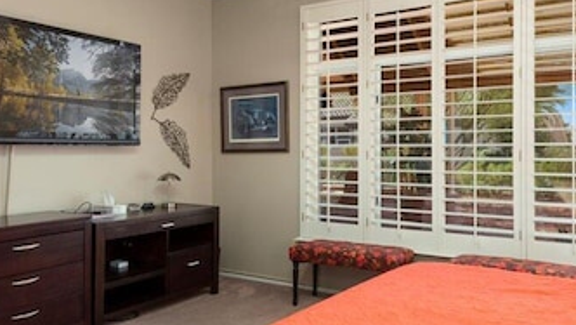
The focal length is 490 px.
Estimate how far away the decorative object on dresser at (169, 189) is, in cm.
440.2
